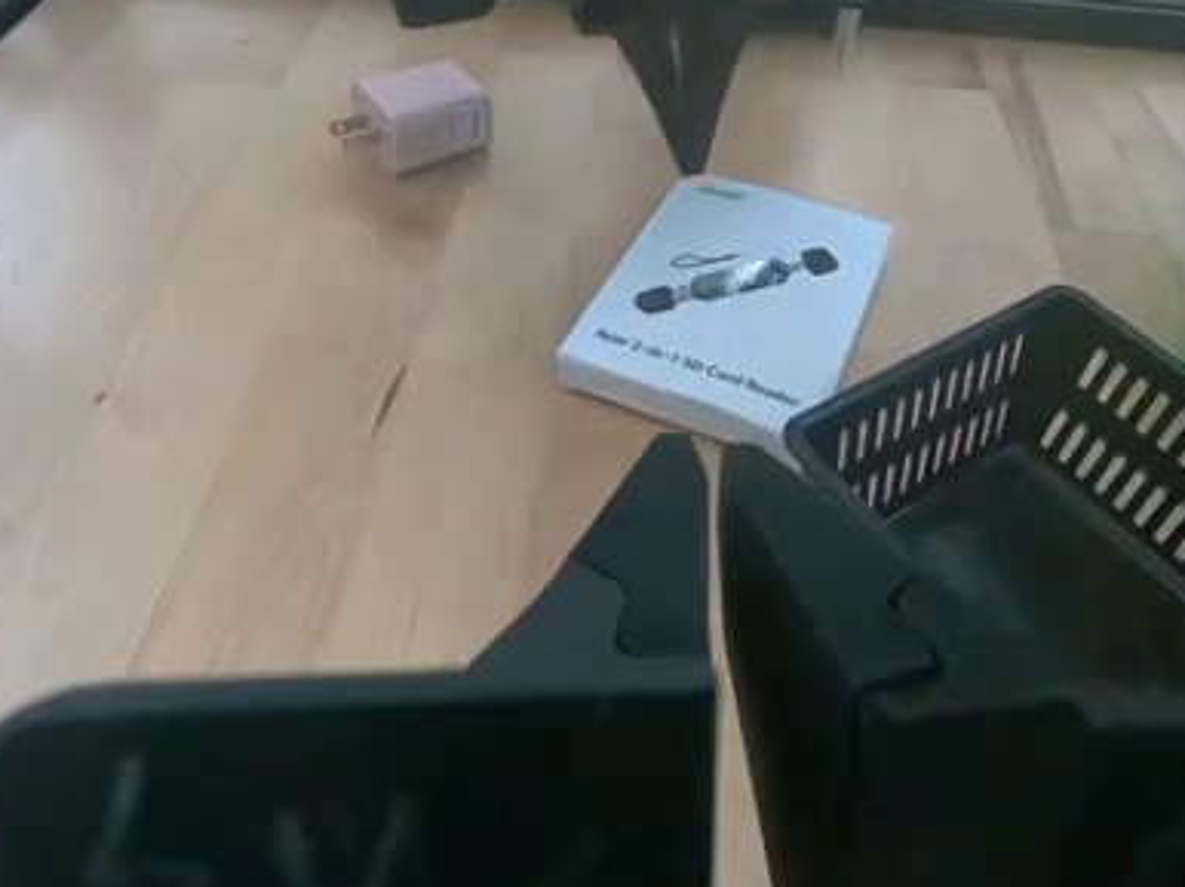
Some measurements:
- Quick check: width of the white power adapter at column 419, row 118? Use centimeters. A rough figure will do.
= 4
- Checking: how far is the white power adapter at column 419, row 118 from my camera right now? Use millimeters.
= 390
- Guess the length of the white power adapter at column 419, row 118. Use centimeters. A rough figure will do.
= 6
